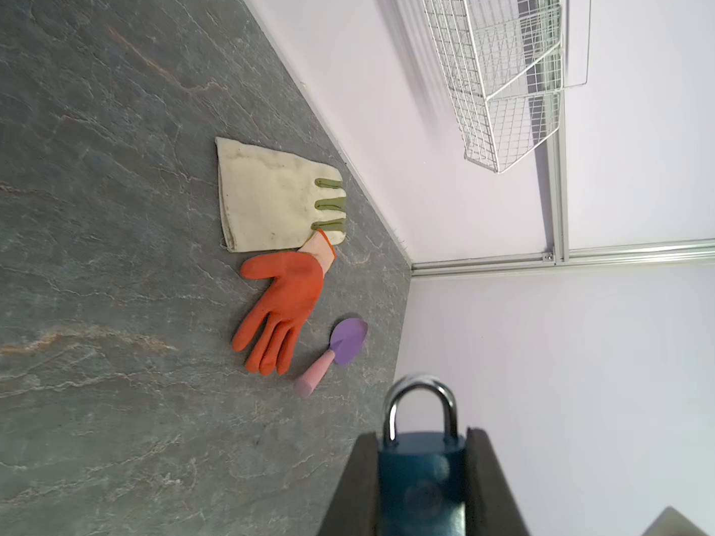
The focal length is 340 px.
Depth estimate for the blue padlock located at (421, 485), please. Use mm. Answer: Somewhere near 83 millimeters.
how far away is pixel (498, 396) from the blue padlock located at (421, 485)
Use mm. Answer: Approximately 717 millimeters.
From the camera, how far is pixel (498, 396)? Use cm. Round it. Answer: Around 70 centimeters.
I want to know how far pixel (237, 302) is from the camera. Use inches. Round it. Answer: 18 inches or so.
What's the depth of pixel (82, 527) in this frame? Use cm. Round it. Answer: Estimated at 32 centimeters.
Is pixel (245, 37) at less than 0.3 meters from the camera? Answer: No
